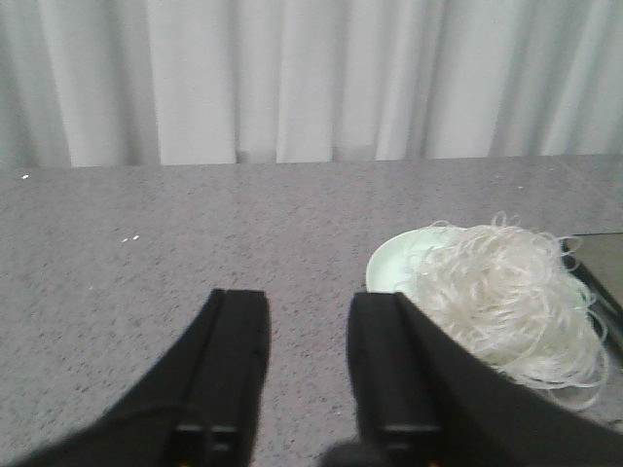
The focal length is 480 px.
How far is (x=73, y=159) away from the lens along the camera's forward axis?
0.642m

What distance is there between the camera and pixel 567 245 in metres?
0.446

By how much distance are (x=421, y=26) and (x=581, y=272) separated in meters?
0.354

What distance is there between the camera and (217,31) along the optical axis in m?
0.585

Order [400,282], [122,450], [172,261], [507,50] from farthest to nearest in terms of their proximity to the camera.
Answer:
[507,50], [172,261], [400,282], [122,450]

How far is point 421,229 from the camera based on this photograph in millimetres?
495

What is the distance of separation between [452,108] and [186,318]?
0.474 m

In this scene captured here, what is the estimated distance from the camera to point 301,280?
17.90 inches

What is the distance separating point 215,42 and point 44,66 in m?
0.216

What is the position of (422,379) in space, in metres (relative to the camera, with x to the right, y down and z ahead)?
(0.019, 0.029, 0.082)

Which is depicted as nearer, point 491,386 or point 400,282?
point 491,386

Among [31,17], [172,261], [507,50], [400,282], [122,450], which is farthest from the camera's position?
[507,50]

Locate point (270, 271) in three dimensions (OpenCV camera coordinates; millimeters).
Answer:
(-41, 59, 466)

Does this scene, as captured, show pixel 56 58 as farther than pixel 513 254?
Yes

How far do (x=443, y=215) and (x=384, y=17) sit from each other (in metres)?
0.260

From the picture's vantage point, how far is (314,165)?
2.219 ft

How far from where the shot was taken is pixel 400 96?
0.647 m

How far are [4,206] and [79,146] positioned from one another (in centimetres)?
11.9

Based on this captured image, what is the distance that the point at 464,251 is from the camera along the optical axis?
38.5 centimetres

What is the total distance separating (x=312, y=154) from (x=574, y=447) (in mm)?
632

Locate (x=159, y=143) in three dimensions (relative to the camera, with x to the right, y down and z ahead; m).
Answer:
(-0.210, -0.094, 0.656)

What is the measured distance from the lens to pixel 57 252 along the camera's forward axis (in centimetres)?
48.8

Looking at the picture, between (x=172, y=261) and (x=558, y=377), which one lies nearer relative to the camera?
(x=558, y=377)
